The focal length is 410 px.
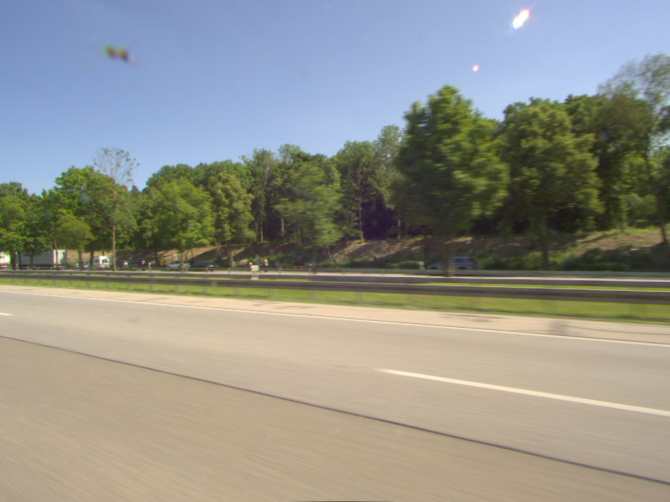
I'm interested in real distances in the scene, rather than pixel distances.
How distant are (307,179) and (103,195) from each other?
26324 mm

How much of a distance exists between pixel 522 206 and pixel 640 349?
35467mm

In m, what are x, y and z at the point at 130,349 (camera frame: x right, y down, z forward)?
(-3.44, 1.60, 6.97)

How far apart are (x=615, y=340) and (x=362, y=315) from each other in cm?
571

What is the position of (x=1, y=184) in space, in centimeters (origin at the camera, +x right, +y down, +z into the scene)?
(-4728, -905, 5912)

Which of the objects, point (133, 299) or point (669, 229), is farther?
point (669, 229)

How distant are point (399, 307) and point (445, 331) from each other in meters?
4.20

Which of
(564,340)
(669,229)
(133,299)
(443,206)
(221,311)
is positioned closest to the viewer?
(564,340)

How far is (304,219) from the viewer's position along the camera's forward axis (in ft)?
98.0

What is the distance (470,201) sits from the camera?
22.1 meters

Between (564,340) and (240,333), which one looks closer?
(564,340)

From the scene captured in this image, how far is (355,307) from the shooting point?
43.0ft

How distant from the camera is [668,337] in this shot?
7.75m

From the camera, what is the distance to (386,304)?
1328 cm

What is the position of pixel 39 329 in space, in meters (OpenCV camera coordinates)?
(-6.43, 1.64, 9.02)

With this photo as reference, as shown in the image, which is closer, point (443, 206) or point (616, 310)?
point (616, 310)

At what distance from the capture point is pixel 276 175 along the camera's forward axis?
74.1m

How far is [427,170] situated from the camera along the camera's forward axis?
21.7m

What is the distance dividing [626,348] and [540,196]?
3475cm

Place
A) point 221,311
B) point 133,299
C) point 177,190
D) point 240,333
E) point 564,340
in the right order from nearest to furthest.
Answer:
1. point 564,340
2. point 240,333
3. point 221,311
4. point 133,299
5. point 177,190

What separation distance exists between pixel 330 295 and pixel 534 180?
2538cm

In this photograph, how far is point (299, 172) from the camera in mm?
30280

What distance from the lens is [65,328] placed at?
9039 mm
